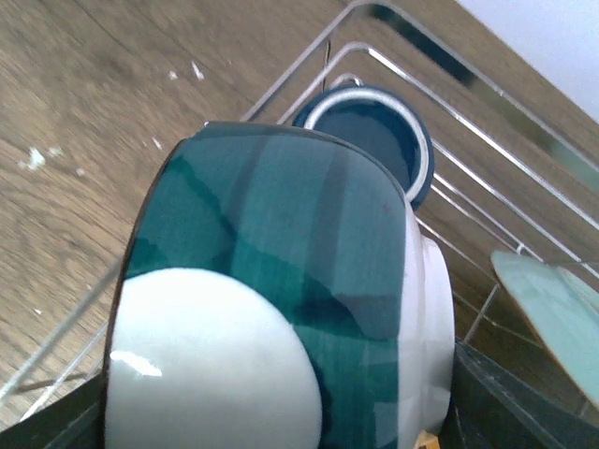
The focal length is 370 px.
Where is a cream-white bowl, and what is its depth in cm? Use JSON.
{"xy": [281, 281], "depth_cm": 6.0}
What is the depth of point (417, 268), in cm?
7.1
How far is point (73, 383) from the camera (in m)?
0.25
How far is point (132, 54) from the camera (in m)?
0.29
